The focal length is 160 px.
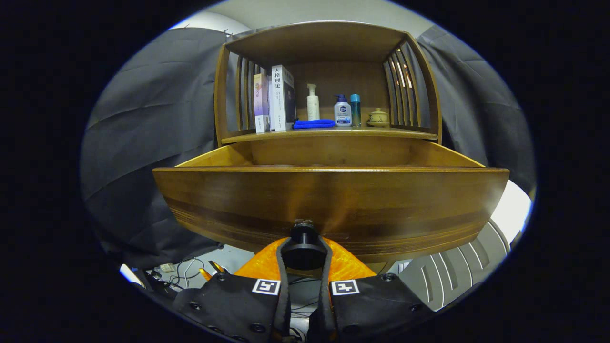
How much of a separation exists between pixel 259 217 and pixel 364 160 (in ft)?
1.086

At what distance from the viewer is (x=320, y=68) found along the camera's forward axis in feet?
1.698

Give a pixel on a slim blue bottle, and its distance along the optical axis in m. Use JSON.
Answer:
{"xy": [355, 109], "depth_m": 0.489}

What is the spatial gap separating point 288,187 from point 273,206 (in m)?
0.028

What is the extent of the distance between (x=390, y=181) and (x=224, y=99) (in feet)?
1.474

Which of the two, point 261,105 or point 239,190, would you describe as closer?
point 239,190

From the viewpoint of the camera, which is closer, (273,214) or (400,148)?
(273,214)

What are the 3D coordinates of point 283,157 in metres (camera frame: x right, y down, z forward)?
(-0.073, -0.065, 0.435)

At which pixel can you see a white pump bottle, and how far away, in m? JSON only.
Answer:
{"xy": [312, 102], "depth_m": 0.494}

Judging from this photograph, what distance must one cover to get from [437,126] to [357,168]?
0.999 ft

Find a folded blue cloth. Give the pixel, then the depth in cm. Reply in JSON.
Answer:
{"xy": [313, 124], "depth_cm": 47.1}

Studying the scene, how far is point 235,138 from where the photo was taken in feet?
1.152

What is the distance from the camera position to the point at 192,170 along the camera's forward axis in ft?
0.474

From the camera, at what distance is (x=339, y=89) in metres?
0.548

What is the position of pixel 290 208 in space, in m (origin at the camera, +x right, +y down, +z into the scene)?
(-0.017, 0.033, 0.139)

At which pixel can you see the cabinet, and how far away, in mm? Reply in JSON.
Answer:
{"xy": [329, 81], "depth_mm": 539}

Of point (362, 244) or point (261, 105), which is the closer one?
point (362, 244)

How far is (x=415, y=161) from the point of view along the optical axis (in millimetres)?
324

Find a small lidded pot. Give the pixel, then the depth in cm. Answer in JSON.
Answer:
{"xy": [378, 117], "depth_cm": 48.8}

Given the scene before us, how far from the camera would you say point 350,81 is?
52.5 cm

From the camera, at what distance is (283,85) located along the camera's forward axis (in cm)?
40.9

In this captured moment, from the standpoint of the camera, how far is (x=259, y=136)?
1.104 feet
